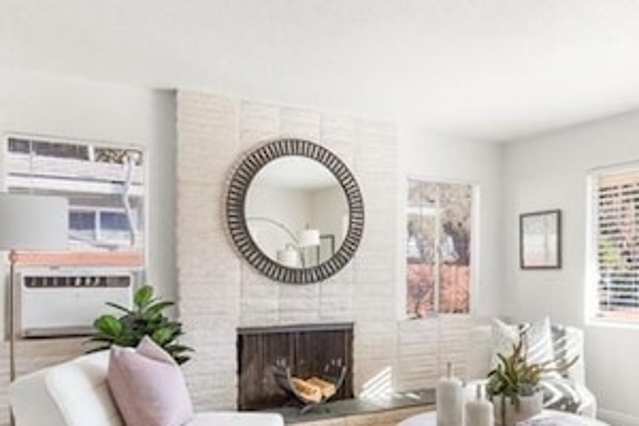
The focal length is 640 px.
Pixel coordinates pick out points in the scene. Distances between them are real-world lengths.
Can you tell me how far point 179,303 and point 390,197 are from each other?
1869mm

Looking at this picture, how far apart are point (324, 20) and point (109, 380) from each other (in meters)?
2.03

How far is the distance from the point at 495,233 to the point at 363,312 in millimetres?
1610

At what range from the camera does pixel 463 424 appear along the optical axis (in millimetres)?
2841

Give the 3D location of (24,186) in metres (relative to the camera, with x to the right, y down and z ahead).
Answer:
(-1.81, -0.14, 4.61)

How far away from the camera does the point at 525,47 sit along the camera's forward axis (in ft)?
11.6

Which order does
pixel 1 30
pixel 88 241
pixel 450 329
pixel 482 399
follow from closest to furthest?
1. pixel 482 399
2. pixel 1 30
3. pixel 88 241
4. pixel 450 329

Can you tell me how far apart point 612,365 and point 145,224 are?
359cm

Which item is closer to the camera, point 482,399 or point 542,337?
point 482,399

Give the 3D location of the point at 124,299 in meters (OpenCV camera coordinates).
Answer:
(-1.28, 0.61, 4.72)

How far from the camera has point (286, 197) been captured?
5.13 metres

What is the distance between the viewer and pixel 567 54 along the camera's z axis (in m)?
3.55

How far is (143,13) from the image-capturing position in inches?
138

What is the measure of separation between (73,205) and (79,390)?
6.26 ft

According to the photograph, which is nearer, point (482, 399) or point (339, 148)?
point (482, 399)

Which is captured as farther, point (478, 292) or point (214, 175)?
point (478, 292)

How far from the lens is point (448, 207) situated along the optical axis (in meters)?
5.82

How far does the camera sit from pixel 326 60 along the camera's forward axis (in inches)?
158

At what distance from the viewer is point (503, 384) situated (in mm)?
2979

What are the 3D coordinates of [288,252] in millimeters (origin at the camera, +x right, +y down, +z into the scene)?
(-209, 314, 5103)

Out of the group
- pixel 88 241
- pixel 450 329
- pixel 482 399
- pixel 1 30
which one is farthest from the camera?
pixel 450 329

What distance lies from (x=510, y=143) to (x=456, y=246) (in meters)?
1.12

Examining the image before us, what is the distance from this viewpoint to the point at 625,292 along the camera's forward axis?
470cm
